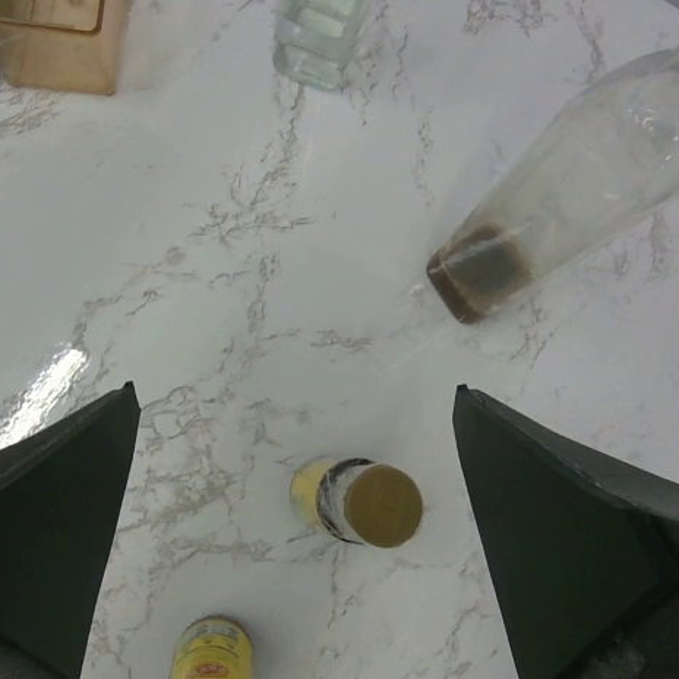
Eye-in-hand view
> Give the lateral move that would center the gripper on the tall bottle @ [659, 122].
right: 128mm
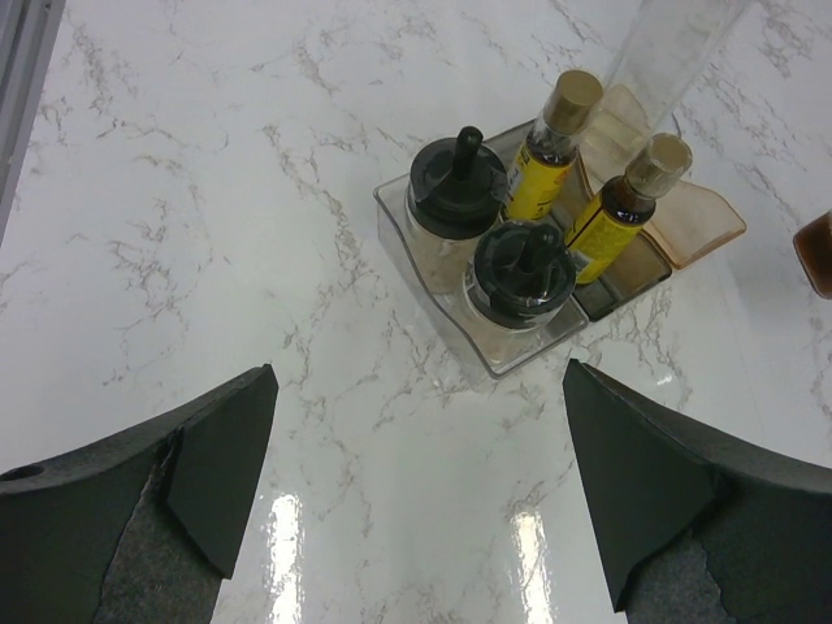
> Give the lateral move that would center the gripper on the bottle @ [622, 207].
right: 127mm
